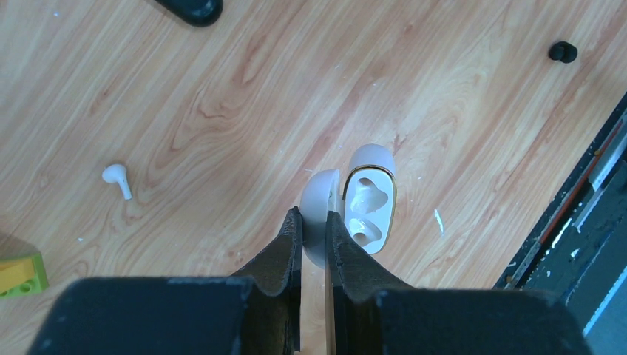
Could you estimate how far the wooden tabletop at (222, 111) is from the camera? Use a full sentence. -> The scene depth at the wooden tabletop at (222, 111) is 28.3 cm.
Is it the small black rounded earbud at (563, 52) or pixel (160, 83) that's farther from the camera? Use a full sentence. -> Of the small black rounded earbud at (563, 52) and pixel (160, 83), the camera is farther from the small black rounded earbud at (563, 52).
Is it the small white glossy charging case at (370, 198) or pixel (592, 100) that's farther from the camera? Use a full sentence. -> Between the small white glossy charging case at (370, 198) and pixel (592, 100), the one lying at greater depth is pixel (592, 100).
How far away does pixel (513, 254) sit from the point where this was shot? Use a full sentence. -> Pixel (513, 254) sits 37.4 cm from the camera.
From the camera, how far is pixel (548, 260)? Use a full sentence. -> The camera is separated from pixel (548, 260) by 38.7 cm.
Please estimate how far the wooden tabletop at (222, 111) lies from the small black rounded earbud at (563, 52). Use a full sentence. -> As the crow flies, the wooden tabletop at (222, 111) to the small black rounded earbud at (563, 52) is 36.0 cm.
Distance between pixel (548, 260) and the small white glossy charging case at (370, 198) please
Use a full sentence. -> The Euclidean distance from pixel (548, 260) to the small white glossy charging case at (370, 198) measures 36.9 cm.
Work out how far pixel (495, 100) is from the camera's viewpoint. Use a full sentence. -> The camera sees pixel (495, 100) at a depth of 33.9 cm.
